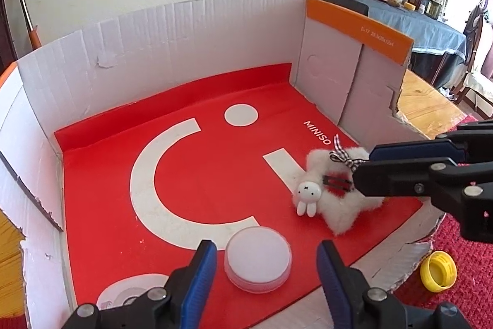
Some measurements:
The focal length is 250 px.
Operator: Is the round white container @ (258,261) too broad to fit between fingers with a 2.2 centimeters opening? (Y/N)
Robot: Y
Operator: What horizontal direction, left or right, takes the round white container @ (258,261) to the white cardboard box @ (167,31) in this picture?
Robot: left
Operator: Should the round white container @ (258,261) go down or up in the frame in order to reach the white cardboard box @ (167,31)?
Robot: up
